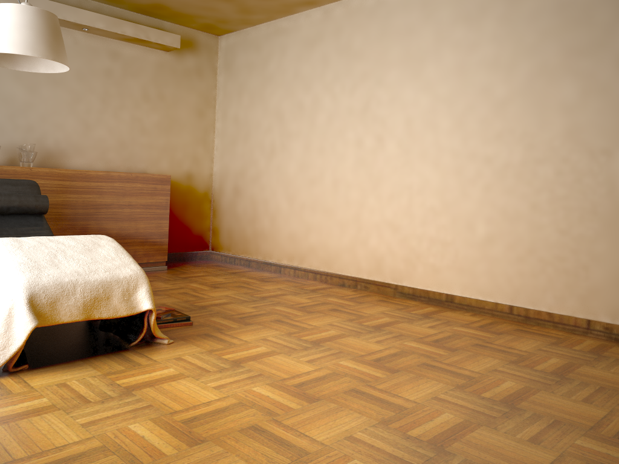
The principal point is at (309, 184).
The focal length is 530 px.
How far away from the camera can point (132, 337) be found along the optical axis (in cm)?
265

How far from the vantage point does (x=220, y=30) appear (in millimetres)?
5697

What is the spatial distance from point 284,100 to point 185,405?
359 cm

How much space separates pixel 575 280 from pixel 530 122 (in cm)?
102

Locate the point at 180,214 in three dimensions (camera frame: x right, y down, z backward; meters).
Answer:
(-1.36, 0.32, -5.62)

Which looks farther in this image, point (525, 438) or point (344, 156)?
point (344, 156)

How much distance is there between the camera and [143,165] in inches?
209

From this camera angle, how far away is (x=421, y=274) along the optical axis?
3998 mm

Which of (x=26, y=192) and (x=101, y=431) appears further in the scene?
(x=26, y=192)

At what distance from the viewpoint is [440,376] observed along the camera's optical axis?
235 cm

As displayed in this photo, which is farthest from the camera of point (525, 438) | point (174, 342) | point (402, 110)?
point (402, 110)

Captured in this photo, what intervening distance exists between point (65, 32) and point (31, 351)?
128 inches

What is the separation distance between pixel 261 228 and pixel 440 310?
2150mm

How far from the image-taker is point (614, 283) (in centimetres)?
309

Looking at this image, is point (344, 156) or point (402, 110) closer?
point (402, 110)

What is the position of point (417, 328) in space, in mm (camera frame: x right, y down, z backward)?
(642, 863, -3178)

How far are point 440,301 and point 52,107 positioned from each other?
3.65 meters

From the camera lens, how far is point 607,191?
3135mm

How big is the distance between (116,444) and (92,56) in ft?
13.5

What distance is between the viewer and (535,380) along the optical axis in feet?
7.72

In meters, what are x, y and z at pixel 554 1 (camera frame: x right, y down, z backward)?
(1.55, -1.16, -3.39)

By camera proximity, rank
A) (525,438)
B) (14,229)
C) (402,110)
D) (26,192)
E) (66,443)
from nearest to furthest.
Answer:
(66,443) < (525,438) < (14,229) < (26,192) < (402,110)

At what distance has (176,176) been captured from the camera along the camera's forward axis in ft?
18.3
